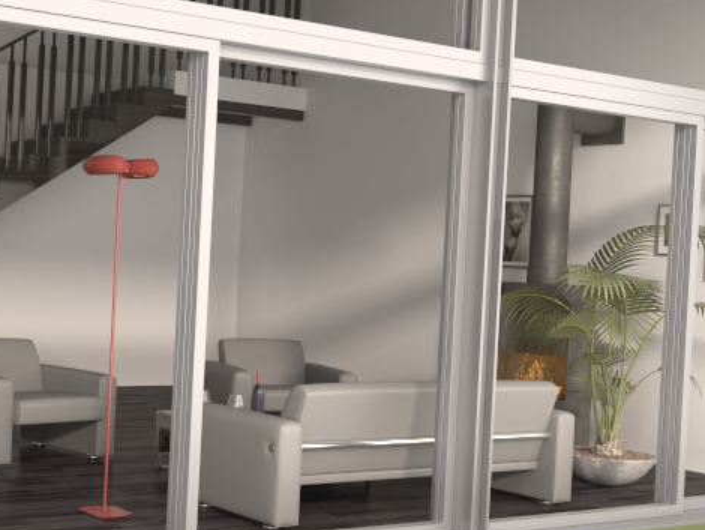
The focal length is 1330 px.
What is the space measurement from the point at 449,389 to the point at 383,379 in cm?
546

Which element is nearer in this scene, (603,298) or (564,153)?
(603,298)

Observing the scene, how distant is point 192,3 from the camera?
543cm

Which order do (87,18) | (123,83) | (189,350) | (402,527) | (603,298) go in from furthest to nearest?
(123,83)
(603,298)
(402,527)
(189,350)
(87,18)

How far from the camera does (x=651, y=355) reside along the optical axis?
385 inches

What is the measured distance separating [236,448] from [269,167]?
7.07 m

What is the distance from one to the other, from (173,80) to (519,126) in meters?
3.27

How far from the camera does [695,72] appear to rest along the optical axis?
959 cm

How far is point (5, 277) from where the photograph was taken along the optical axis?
12108mm

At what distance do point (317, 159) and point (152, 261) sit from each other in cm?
194

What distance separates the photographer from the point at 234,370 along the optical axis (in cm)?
924

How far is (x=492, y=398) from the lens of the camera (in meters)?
6.54

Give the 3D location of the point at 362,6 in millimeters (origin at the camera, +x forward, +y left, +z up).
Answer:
(12406, -80, 2385)

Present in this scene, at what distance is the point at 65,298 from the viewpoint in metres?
12.5

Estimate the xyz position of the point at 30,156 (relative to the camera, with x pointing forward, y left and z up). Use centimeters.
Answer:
(1117, 275, 93)

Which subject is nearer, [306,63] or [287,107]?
[306,63]

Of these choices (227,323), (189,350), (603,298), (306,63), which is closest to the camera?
(189,350)

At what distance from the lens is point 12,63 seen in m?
11.0

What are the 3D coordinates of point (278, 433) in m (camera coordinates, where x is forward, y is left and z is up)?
(6.40, 0.36, -0.81)

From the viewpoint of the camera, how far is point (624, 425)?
993 centimetres

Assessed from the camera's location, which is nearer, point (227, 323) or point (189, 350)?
point (189, 350)

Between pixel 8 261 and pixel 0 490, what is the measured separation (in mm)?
5411

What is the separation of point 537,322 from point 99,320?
5113mm
